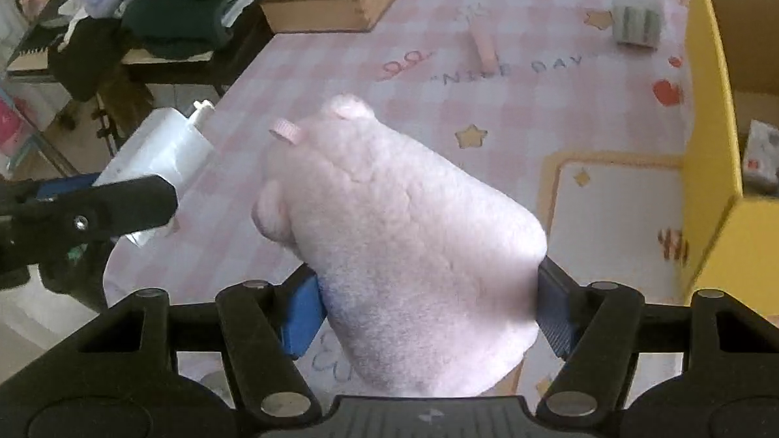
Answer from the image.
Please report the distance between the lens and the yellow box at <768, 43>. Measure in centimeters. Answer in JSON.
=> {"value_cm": 31.8}
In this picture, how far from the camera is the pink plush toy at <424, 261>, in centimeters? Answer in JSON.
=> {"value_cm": 11.3}
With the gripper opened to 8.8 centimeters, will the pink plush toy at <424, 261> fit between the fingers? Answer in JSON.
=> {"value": true}
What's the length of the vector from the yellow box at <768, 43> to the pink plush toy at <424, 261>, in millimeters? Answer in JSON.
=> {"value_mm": 363}
